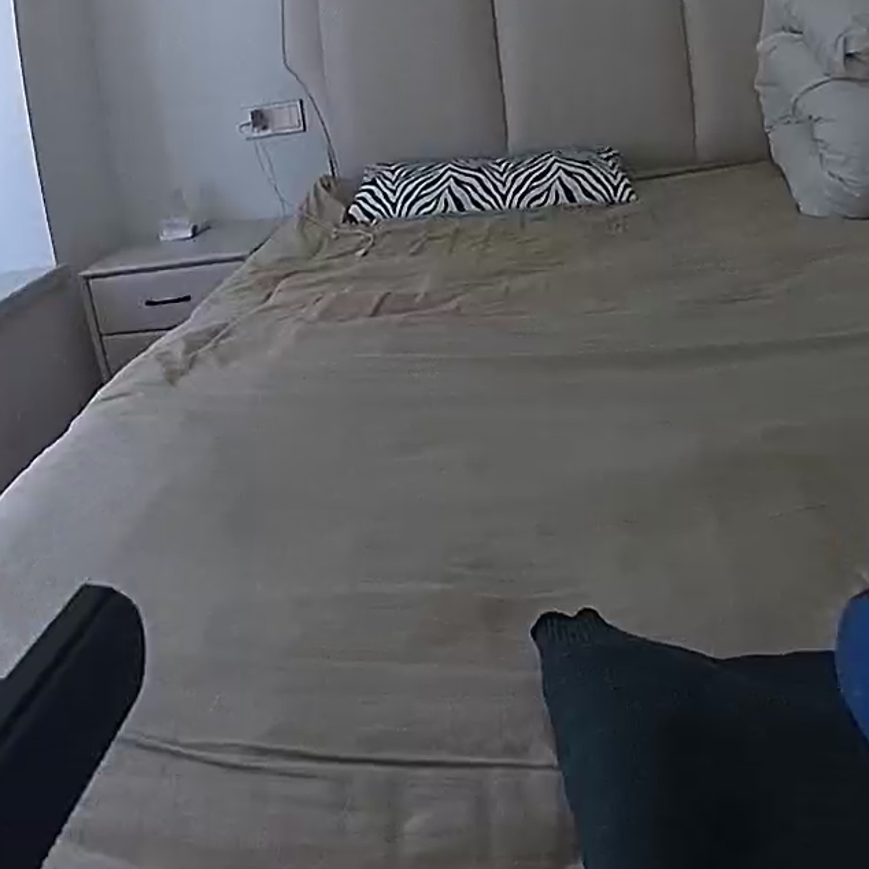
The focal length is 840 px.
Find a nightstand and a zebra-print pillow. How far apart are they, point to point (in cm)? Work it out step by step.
Nightstand: pixel (166, 285), depth ≈ 192.8 cm
Zebra-print pillow: pixel (495, 185), depth ≈ 173.9 cm
Gap in the image plane ≈ 82.1 cm
Depth gap = 192.8 − 173.9 = 18.9 cm
Total distance = √(gap in the image plane² + depth gap²) = √(82.1² + 18.9²) = 84.2 cm
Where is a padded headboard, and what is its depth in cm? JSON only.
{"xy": [625, 39], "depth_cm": 186.7}
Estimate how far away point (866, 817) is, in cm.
30.3
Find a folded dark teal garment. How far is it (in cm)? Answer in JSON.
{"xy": [735, 834], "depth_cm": 30.8}
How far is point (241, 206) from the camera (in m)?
2.209
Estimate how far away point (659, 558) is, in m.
0.563
